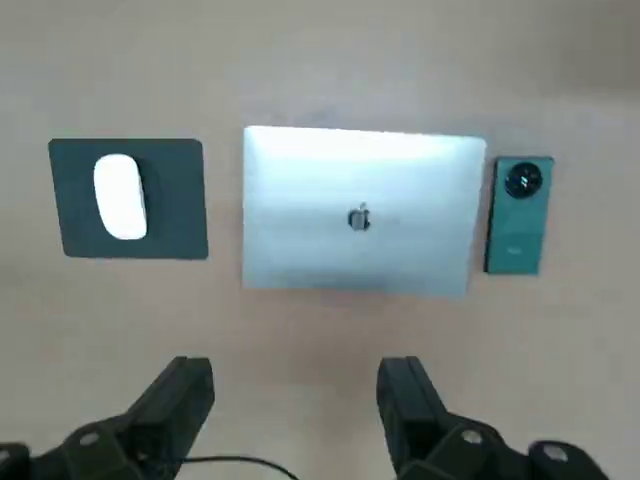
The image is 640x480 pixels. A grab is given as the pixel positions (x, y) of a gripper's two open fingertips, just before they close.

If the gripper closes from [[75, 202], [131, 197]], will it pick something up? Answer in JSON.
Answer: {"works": false, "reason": "finger_hits_object"}

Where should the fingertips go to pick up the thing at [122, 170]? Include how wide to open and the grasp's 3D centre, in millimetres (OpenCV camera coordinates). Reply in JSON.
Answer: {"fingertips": [[94, 198], [152, 196]], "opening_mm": 80, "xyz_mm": [-269, -62, 518]}

